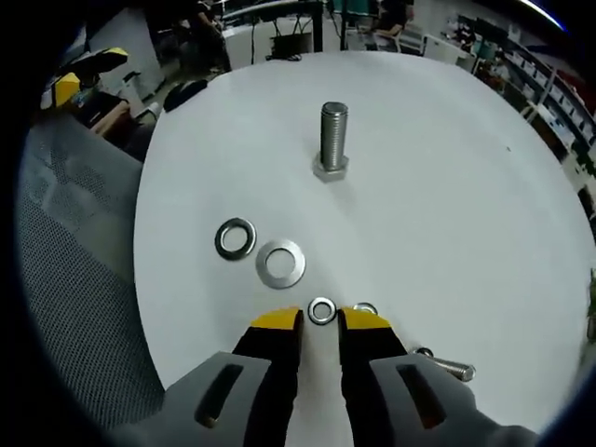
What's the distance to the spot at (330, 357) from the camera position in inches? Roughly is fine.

It's roughly 4 inches from the lens.

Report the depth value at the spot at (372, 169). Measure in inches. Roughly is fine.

I'd say 7 inches.

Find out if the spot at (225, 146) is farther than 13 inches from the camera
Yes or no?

No

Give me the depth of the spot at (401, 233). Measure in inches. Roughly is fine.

Somewhere near 6 inches.

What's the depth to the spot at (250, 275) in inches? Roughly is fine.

5 inches, roughly.

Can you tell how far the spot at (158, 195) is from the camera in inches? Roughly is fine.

Depth: 7 inches.

